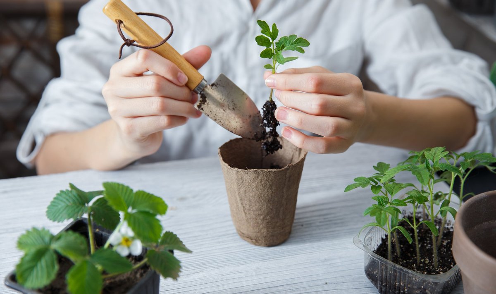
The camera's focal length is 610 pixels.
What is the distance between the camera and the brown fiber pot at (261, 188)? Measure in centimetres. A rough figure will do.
50 centimetres.
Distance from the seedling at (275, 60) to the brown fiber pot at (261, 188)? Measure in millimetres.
Around 105 millimetres, point to point.
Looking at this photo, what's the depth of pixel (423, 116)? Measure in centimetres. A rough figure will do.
Pixel (423, 116) sits about 66 centimetres away.
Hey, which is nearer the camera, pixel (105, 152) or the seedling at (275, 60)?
I'd say the seedling at (275, 60).
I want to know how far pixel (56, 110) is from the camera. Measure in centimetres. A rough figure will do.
That's 73 centimetres.
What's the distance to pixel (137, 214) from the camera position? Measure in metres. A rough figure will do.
0.40 metres, roughly.
